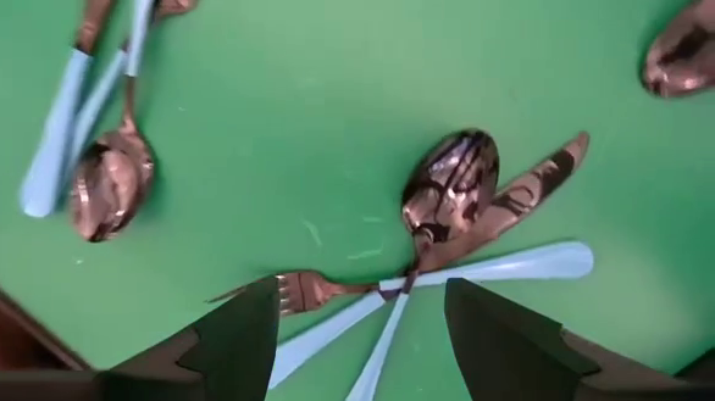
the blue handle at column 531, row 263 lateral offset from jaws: Right: 9.5 cm
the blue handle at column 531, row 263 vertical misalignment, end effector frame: Down: 3.6 cm
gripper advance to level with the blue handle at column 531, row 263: 8.6 cm
